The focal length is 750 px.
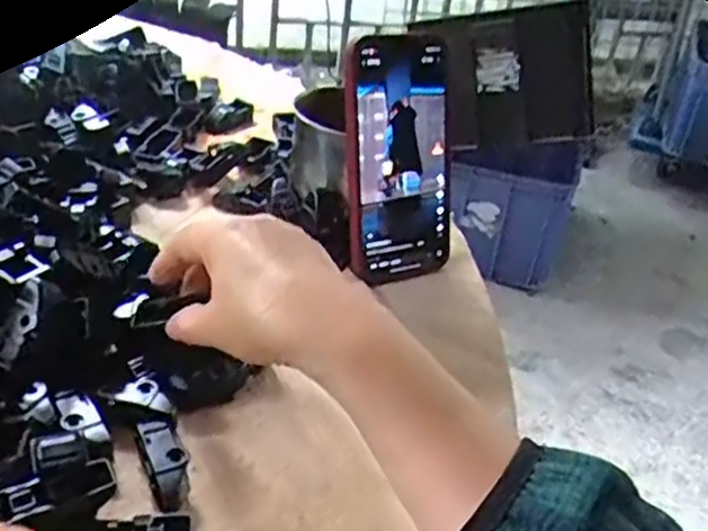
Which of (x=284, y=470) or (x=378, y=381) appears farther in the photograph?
(x=284, y=470)

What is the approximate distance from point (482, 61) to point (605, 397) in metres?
0.861

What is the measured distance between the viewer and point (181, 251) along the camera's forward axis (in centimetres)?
37.5

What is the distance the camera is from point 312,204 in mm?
511

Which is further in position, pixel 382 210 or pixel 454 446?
pixel 382 210

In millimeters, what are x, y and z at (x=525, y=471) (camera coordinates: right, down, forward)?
(70, 84, 306)

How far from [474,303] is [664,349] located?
1.523 metres

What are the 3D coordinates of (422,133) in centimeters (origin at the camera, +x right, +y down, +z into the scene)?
(4.7, -9.0, 50.9)

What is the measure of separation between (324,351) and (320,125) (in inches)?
9.09

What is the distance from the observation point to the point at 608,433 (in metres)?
1.603

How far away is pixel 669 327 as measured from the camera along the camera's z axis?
1.929 metres

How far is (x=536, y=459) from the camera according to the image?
31.0 centimetres

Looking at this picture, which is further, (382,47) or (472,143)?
(472,143)

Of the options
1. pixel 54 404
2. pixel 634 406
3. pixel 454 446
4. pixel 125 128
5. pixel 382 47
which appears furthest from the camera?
pixel 634 406

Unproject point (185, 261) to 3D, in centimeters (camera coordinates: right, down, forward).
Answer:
(-8.5, -0.2, 37.8)

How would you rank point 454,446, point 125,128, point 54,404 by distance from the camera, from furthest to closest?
1. point 125,128
2. point 54,404
3. point 454,446

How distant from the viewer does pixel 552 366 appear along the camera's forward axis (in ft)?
5.744

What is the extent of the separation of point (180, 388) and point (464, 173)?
62.68 inches

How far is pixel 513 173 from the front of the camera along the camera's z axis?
6.541 feet

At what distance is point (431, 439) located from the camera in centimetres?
31.1

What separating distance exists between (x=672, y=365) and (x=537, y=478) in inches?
65.89

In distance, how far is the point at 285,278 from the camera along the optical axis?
1.113ft

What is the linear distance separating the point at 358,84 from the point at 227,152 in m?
0.160
